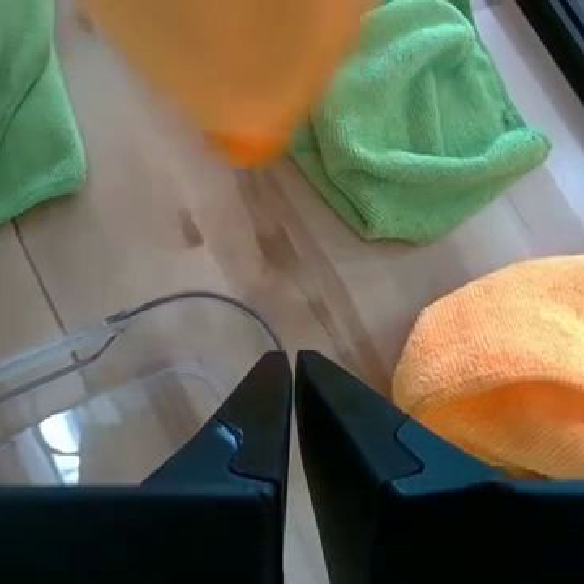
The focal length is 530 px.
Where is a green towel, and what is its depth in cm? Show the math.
Pixel: (416, 143)
Endpoints: (357, 49), (478, 210)
Span in the image = √((478 - 357)² + (210 - 49)²) = 201 px
Physical span ≈ 11.2 cm
Distance = focal length · physical span / span in the image = 530 · 11.2 / 201 = 29.5 cm
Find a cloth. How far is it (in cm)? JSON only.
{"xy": [568, 362], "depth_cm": 21.7}
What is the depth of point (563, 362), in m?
0.217
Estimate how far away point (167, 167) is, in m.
0.297
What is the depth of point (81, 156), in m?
0.281
